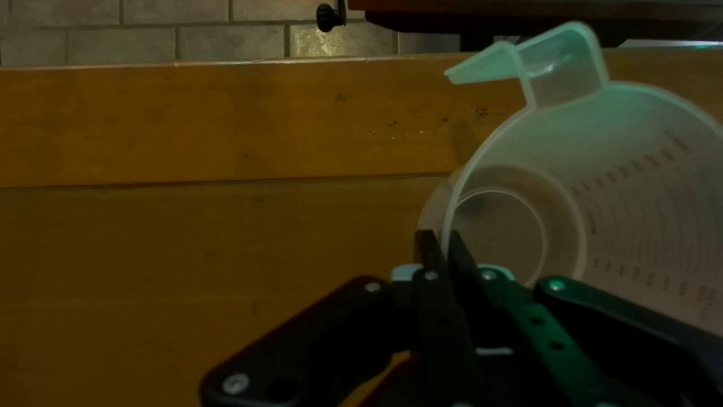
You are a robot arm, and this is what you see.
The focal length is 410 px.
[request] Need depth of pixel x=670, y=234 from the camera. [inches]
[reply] 8.0 inches
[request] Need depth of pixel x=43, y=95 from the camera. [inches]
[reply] 11.4 inches
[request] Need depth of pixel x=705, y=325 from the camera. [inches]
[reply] 7.2 inches
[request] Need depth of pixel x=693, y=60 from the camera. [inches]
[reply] 11.4 inches
